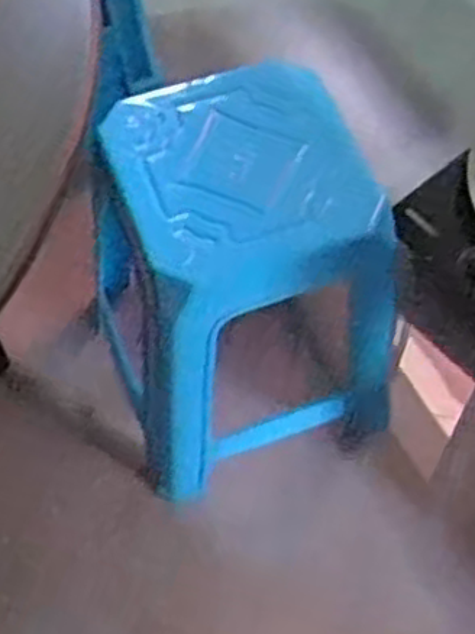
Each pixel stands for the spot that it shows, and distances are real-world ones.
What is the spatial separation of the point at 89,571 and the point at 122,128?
57.8cm

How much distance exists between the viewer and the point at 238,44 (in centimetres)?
171.2

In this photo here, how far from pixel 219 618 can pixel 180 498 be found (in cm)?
16.3

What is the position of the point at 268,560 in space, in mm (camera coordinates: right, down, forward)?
(42, 326, 1327)

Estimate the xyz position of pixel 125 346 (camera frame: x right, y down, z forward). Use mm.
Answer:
(-154, 40, 1346)

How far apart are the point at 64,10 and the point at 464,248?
68.4cm

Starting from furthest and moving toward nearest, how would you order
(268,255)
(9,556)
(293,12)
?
1. (293,12)
2. (9,556)
3. (268,255)

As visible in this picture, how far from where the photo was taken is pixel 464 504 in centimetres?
131.0

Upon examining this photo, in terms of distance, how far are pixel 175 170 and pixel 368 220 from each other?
0.218 m

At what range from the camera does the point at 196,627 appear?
1299 millimetres

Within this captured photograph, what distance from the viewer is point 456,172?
1505 millimetres

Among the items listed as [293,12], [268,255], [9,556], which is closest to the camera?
[268,255]

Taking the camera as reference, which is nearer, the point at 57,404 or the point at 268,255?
the point at 268,255

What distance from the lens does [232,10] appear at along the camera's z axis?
5.316 feet

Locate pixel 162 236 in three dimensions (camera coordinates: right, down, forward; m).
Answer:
(-0.080, -0.086, 1.042)

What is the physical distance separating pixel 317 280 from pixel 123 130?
27.8 cm

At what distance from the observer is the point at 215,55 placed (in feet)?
5.701

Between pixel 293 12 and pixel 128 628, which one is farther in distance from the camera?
pixel 293 12

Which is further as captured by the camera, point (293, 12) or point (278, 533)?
point (293, 12)

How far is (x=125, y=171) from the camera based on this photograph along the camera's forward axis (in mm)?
1087

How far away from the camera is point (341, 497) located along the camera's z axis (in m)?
1.327

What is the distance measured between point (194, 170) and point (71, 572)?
561 mm

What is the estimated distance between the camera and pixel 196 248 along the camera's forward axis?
1027 mm
